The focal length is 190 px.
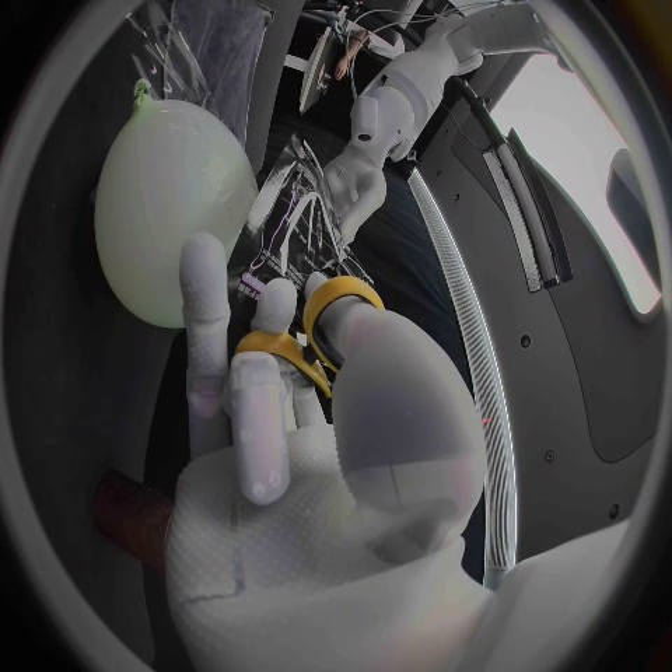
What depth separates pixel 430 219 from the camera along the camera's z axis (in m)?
1.839

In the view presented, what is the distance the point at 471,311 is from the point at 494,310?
0.218m

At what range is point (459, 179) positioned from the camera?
58.06 inches

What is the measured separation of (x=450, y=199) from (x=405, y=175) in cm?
96.8

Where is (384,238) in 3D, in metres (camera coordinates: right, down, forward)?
(0.427, -0.619, 1.404)

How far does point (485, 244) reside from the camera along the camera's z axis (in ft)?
4.016

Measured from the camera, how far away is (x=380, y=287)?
117.2 cm

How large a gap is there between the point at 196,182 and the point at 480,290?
1766 millimetres

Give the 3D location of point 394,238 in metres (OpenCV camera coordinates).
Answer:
(0.536, -0.655, 1.473)

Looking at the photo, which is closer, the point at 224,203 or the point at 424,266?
the point at 224,203

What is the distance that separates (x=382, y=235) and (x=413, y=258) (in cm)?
33.2

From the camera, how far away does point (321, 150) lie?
1.553 meters

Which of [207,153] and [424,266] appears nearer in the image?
[207,153]

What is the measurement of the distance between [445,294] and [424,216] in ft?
3.048

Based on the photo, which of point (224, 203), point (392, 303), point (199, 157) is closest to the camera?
point (199, 157)

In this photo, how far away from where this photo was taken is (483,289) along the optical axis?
1.221m

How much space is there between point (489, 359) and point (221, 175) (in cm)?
163.7

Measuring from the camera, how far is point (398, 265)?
135.8cm

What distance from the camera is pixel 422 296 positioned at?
135.3 cm

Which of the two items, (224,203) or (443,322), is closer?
(224,203)

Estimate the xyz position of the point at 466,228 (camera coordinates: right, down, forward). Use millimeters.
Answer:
(1284, -803, 1403)

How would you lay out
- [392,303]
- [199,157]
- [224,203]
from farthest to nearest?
[392,303], [224,203], [199,157]

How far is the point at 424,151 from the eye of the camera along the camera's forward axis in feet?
6.443
